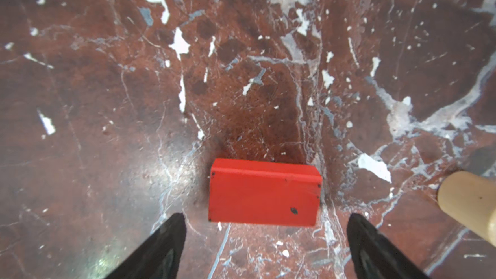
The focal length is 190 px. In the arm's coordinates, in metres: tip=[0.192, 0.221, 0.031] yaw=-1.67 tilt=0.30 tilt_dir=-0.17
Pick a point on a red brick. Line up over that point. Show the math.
Red brick: pixel (264, 193)
Going straight down, the gripper lands at: (261, 209)
Offset right in the image ≈ 0.001 m
Offset up in the image ≈ 0.009 m
Image right, in the arm's axes = (cos(yaw), sin(yaw)) = (cos(-1.67), sin(-1.67)) = (-0.099, -0.995)
Image up, in the arm's axes = (-sin(yaw), cos(yaw)) = (0.995, -0.099)
Move = offset right · image right + offset up · image up = 0.001 · (-0.099, -0.995) + 0.009 · (0.995, -0.099) = (0.009, -0.002) m
New position = tip + move = (0.192, 0.221) + (0.009, -0.002) = (0.201, 0.219) m
Length of the move = √(0.009² + (-0.002)²) = 0.009 m
Already lined up (within 0.02 m)? 0.009 < 0.02, so yes
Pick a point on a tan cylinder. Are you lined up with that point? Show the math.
Tan cylinder: pixel (490, 210)
Going straight down, the gripper lands at: (261, 209)
Offset right in the image ≈ 0.120 m
Offset up in the image ≈ 0.002 m
Image right, in the arm's axes = (cos(yaw), sin(yaw)) = (cos(-1.67), sin(-1.67)) = (-0.099, -0.995)
Image up, in the arm's axes = (-sin(yaw), cos(yaw)) = (0.995, -0.099)
Move = offset right · image right + offset up · image up = 0.120 · (-0.099, -0.995) + 0.002 · (0.995, -0.099) = (-0.010, -0.120) m
New position = tip + move = (0.192, 0.221) + (-0.010, -0.120) = (0.182, 0.101) m
Length of the move = √((-0.010)² + (-0.120)²) = 0.120 m
Lined up (within 0.02 m)? 0.120 ≥ 0.02, so no
